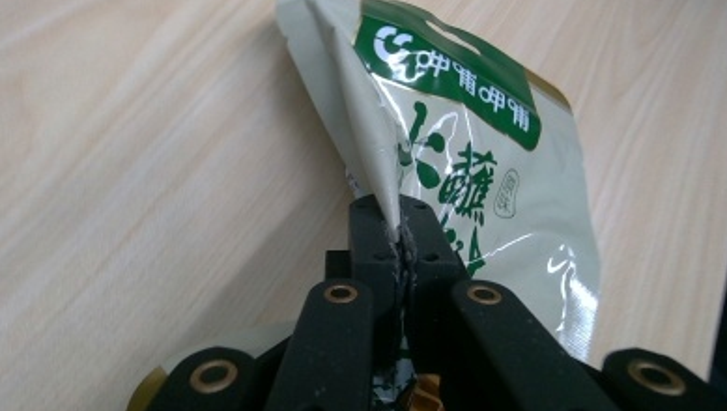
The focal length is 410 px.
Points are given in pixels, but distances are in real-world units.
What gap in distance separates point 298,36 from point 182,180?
59mm

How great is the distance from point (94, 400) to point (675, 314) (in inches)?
7.78

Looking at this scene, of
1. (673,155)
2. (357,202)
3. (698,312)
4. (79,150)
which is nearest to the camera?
(357,202)

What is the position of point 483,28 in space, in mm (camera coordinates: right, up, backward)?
(54, 80, -184)

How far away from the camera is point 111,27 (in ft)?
0.467

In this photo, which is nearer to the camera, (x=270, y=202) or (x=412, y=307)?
(x=412, y=307)

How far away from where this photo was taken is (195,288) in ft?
0.398

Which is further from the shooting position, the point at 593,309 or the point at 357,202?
the point at 593,309

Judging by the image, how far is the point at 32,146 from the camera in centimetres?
12.2

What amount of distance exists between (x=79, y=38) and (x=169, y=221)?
0.248ft

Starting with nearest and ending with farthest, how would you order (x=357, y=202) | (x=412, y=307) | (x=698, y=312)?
(x=412, y=307) → (x=357, y=202) → (x=698, y=312)

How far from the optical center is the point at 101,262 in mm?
117

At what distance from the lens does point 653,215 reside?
0.170m

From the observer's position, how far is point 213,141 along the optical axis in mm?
138

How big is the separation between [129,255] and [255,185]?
4.3cm

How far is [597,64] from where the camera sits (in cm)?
19.3

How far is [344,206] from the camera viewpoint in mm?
141

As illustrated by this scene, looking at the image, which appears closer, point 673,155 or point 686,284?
point 686,284

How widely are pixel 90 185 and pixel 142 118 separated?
2.8cm

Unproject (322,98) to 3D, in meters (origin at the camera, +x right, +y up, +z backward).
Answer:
(-0.012, 0.031, -0.116)

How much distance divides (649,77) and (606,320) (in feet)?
0.410

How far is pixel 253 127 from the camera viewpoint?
0.143 m

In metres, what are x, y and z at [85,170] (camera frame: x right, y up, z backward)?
(-0.087, 0.011, -0.124)
